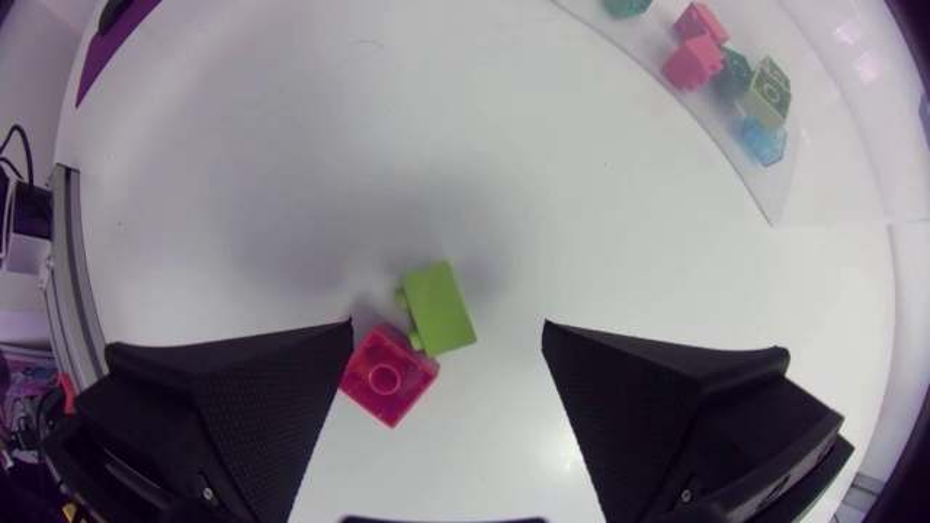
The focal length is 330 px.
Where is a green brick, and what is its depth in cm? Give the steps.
Location: (427, 295)
Opposite edges: (418, 269), (447, 351)
Size in the image = sqrt((447 - 418)^2 + (351 - 269)^2) = 87 px
Actual size ≈ 3.1 cm
Depth = focal length * actual size / size in the image = 330 * 3.1 / 87 = 11.8 cm
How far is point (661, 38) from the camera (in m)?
0.164
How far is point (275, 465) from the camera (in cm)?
5.4
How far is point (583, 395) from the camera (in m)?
0.079
